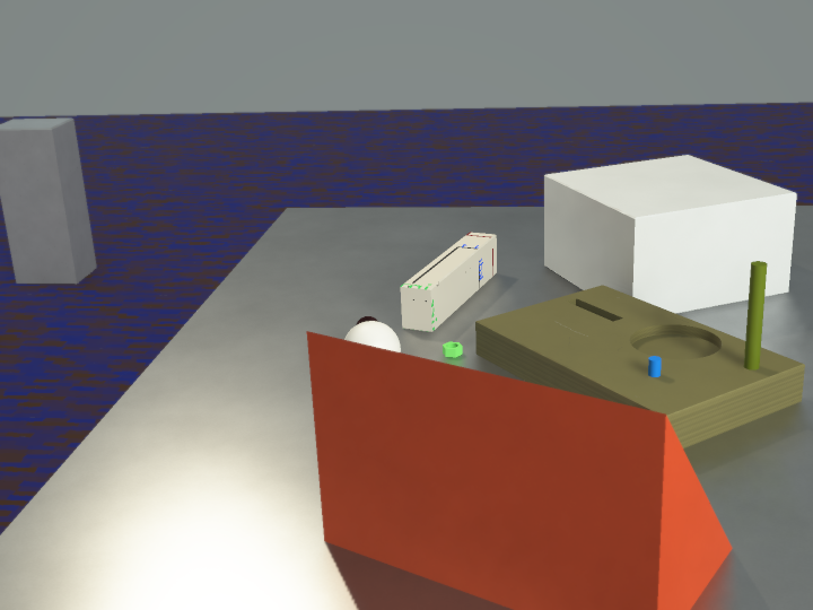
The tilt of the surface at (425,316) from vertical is 0 deg.
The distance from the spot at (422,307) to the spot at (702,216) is 16.7 centimetres.
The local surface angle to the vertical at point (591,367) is 90 deg.
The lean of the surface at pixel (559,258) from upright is 0 deg.
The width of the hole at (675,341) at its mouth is 4.5 centimetres.
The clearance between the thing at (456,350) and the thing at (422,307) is 2.7 centimetres.
